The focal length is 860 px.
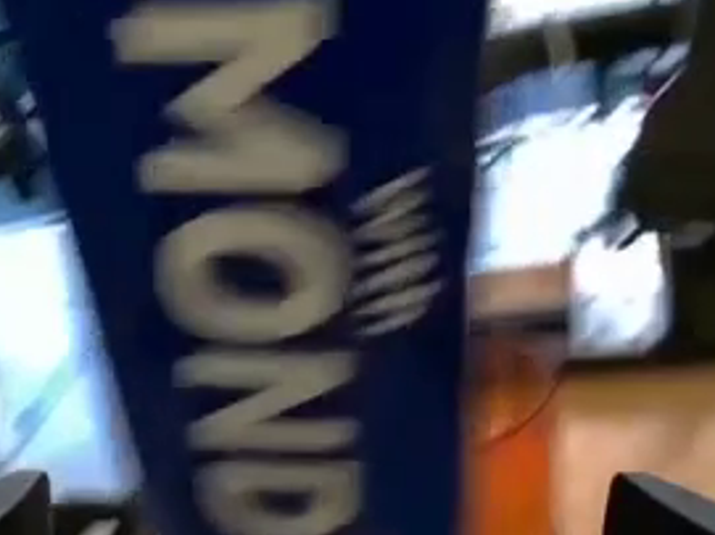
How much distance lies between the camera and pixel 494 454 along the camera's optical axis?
0.337 metres

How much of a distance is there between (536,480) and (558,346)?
0.272m

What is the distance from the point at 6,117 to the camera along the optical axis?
90.47 inches

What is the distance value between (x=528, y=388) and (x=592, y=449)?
0.632 feet

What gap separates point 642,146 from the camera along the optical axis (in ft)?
1.789

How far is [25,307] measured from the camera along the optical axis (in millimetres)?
3215

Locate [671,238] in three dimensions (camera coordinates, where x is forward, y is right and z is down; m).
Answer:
(0.566, 0.193, -0.016)

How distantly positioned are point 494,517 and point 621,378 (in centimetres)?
26.9

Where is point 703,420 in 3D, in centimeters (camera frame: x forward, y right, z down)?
(53.7, 20.6, 9.3)

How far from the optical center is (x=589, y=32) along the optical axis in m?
0.903

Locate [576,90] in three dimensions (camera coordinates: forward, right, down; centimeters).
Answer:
(93.2, 21.9, -17.8)

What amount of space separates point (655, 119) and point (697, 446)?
0.636 ft

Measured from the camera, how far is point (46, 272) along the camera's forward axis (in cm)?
348.9

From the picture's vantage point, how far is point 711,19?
0.528m

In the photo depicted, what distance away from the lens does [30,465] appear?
221.7 centimetres

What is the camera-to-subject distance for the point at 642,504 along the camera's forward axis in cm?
10.1
